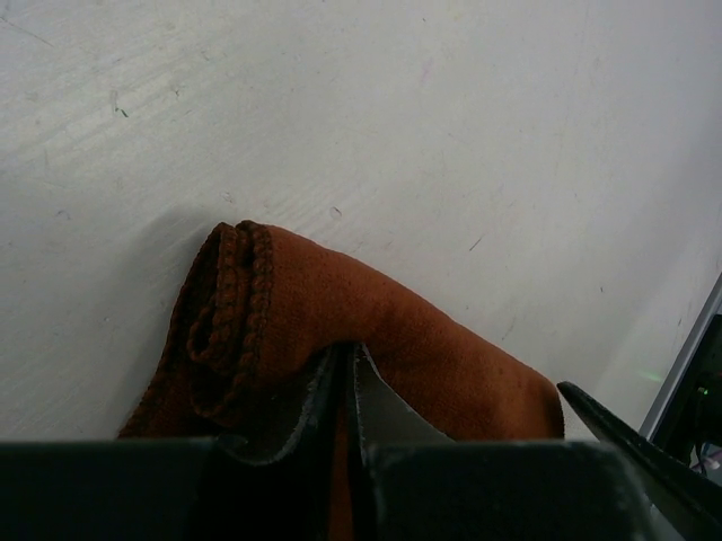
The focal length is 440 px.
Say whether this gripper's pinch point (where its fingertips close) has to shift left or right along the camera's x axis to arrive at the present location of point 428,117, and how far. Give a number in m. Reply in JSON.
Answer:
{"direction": "right", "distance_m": 0.034}

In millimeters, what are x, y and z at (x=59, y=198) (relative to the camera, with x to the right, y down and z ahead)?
(-81, -20, 114)

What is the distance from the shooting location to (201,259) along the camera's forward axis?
0.425 ft

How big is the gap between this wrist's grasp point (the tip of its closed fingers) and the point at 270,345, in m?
0.038

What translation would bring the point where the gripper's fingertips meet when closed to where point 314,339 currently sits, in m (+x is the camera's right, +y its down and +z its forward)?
(-0.007, -0.006, -0.024)

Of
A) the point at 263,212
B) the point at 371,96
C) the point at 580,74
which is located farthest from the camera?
the point at 580,74

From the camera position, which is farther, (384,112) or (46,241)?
(384,112)

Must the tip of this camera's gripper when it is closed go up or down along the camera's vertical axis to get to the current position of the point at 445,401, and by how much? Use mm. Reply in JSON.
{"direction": "down", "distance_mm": 20}

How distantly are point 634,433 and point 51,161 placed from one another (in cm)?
20.3

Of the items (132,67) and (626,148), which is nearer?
(132,67)

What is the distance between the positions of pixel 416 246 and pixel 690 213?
33.7 cm

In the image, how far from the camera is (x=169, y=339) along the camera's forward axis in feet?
0.414

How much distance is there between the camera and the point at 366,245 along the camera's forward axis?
0.577ft

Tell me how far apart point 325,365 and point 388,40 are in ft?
0.423

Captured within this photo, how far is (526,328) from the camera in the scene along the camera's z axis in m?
0.253

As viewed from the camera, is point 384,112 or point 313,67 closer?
point 313,67

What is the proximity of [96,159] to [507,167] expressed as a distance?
0.181 meters

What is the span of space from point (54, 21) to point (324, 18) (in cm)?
8.1

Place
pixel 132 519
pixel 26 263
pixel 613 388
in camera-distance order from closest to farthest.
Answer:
pixel 132 519
pixel 26 263
pixel 613 388

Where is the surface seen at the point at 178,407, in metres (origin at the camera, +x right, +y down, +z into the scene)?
(-0.054, 0.038, 0.123)

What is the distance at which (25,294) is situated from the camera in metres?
0.112

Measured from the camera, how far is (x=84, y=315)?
120 millimetres

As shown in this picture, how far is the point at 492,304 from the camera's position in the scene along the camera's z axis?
0.231 meters

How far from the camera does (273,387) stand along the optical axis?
0.117 meters

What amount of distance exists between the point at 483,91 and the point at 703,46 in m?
0.290

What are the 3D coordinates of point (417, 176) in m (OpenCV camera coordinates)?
(0.021, -0.042, 0.188)

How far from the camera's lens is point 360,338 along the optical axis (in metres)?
0.137
